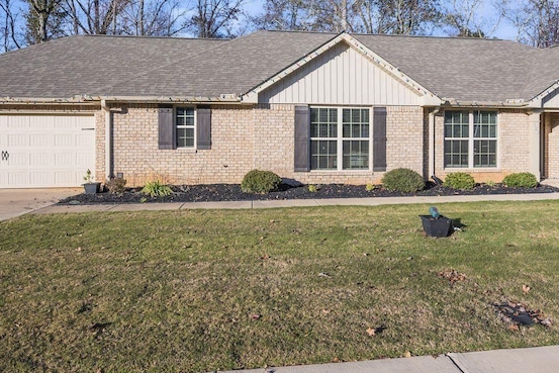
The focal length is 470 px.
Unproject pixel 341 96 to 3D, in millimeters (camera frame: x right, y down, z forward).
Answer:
(1854, -2700, 13825)

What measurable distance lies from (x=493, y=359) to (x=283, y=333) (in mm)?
1701

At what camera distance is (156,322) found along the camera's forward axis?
177 inches

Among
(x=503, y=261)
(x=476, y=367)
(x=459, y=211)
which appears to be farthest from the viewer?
(x=459, y=211)

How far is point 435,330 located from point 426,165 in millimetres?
10948

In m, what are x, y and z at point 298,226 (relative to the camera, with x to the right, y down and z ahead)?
(0.37, 0.71, 8.78)

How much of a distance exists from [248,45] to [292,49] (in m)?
1.64

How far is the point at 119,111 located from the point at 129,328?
10.4m

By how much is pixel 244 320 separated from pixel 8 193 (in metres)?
12.1

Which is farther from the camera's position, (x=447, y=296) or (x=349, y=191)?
(x=349, y=191)

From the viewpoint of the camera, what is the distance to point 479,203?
37.7 feet

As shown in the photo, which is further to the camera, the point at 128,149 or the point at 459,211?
the point at 128,149

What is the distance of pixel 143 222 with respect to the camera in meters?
9.39

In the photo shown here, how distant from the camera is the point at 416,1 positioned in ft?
91.1

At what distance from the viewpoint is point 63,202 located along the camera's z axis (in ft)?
40.0

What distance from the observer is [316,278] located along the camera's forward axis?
18.7ft

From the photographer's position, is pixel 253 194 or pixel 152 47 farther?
pixel 152 47

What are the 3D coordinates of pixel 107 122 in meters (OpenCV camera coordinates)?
(-4.86, -1.86, 13.63)

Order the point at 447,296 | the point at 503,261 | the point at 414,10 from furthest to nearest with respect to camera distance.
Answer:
the point at 414,10
the point at 503,261
the point at 447,296

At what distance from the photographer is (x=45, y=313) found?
4757mm

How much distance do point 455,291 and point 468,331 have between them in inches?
38.2

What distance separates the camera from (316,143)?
1407 centimetres

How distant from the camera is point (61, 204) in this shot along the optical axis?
11867 mm
